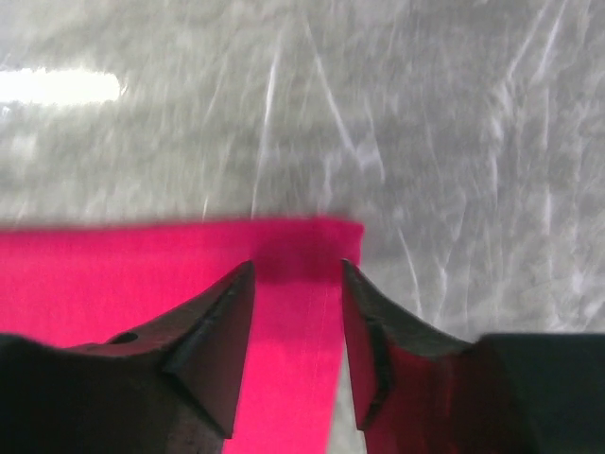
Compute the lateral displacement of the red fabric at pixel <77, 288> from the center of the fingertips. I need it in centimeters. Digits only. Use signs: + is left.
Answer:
8.7
